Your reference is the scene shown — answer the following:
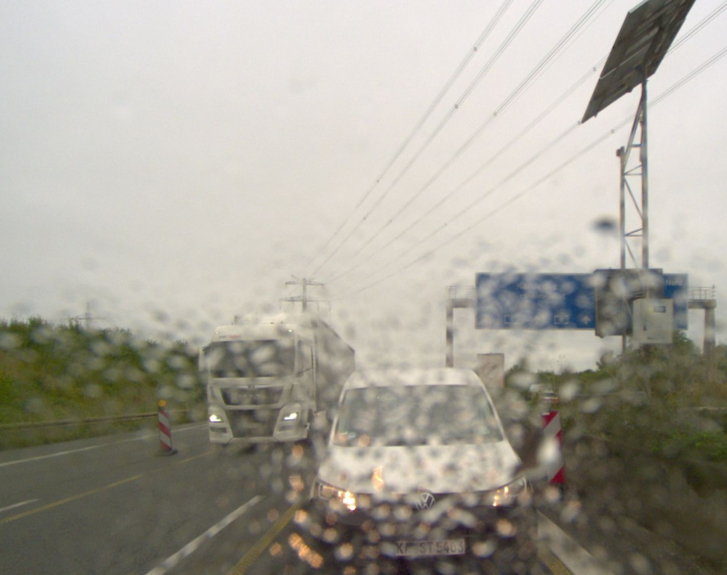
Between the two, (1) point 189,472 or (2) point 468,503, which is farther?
(1) point 189,472

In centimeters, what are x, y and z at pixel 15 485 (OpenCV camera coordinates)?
(-688, 393, 1010)

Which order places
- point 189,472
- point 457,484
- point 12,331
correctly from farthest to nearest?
point 12,331, point 189,472, point 457,484

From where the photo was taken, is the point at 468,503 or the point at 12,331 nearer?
the point at 468,503

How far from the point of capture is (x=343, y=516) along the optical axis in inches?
131

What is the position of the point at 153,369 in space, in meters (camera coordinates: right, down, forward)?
(-17.02, 6.89, 42.85)

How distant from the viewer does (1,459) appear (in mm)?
14633

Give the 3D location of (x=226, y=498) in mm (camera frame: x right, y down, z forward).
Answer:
(-2187, 3380, 7934)

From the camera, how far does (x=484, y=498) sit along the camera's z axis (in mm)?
3394

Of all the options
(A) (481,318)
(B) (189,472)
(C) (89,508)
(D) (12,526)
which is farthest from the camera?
(A) (481,318)

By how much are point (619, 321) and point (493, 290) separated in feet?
102

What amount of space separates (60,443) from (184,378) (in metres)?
28.0

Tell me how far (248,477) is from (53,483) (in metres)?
3.97

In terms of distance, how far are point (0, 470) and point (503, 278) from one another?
33.3 m

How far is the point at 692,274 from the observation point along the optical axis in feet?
125

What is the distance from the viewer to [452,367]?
125ft

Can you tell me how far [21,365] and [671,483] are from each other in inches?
1297

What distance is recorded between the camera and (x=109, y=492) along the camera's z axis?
29.4 feet

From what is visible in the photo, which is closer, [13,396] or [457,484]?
[457,484]

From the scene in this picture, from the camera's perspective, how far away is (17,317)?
1373 inches

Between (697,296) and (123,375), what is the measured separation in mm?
44197

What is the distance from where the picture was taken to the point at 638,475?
5238 millimetres

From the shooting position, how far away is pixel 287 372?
13.1 m
